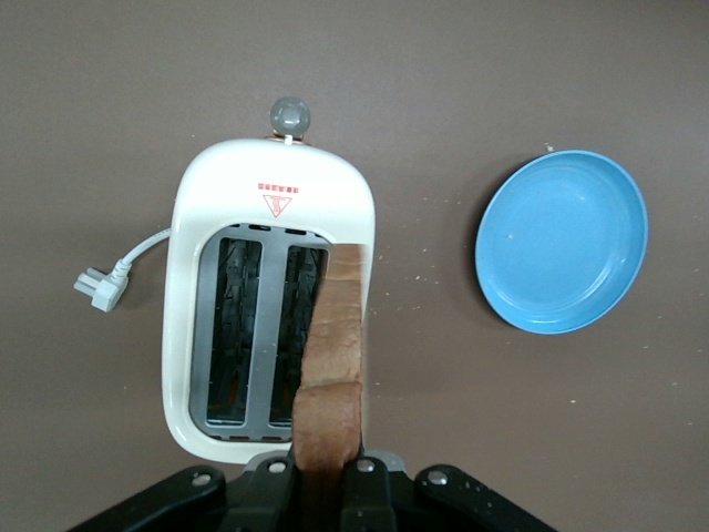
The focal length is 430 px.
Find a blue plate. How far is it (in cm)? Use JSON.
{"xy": [562, 243], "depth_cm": 47.2}
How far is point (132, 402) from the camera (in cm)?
43.9
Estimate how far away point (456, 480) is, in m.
0.109
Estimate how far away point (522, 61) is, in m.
0.424
